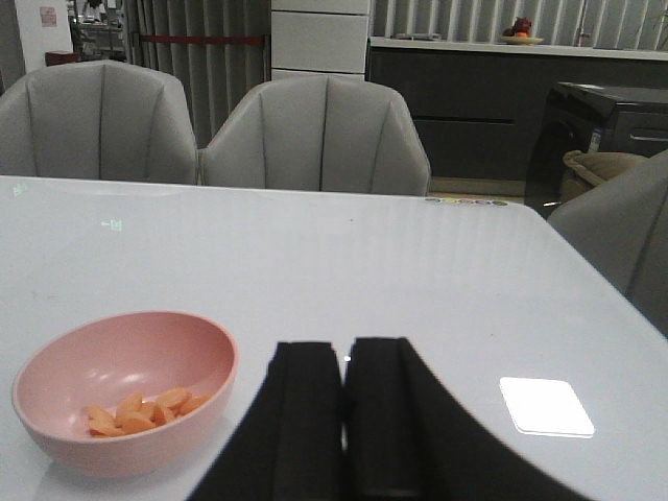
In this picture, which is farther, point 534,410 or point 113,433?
point 534,410

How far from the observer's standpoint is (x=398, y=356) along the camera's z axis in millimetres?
114

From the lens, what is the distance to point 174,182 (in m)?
1.10

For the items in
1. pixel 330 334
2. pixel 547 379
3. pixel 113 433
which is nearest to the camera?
pixel 113 433

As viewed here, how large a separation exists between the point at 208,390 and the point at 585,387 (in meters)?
0.31

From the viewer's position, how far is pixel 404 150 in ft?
3.50

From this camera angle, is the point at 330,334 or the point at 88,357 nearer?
the point at 88,357

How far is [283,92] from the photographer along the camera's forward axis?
1.16m

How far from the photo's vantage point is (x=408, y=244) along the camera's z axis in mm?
692

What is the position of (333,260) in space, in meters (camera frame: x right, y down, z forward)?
(0.003, 0.027, 0.636)

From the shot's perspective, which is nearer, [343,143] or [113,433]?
[113,433]

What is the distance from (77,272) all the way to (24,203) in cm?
27.9

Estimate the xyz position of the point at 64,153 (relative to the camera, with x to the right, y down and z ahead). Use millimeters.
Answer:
(-596, -189, 1159)

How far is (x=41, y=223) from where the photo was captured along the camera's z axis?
2.311 feet

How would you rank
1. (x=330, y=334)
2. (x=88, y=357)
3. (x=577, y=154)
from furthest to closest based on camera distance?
(x=577, y=154) → (x=330, y=334) → (x=88, y=357)

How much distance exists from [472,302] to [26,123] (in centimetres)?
104.0

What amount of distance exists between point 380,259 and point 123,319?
13.40 inches

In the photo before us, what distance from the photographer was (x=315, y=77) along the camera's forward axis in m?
1.19

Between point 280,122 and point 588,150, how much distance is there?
114.0 centimetres

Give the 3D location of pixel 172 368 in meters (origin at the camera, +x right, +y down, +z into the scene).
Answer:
(-0.121, 0.099, 0.394)

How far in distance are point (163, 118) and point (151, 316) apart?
2.691 feet

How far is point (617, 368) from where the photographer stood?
457 millimetres

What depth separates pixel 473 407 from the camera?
40.0 centimetres
